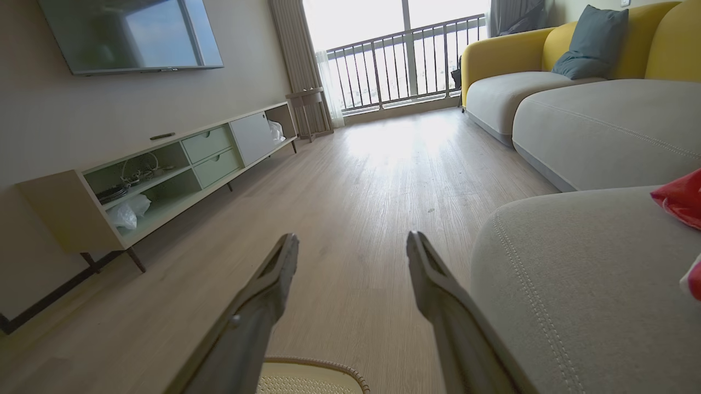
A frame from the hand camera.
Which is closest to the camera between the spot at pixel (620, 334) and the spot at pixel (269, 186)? Of the spot at pixel (620, 334) and the spot at pixel (269, 186), the one in front from the camera's view is the spot at pixel (620, 334).
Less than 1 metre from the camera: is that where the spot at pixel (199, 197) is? No
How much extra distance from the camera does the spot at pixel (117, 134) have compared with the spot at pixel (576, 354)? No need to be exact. In this image, the spot at pixel (117, 134) is behind the spot at pixel (576, 354) by roughly 1.2 metres.
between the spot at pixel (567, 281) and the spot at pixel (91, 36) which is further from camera As for the spot at pixel (567, 281) and the spot at pixel (91, 36), the farther away is the spot at pixel (91, 36).
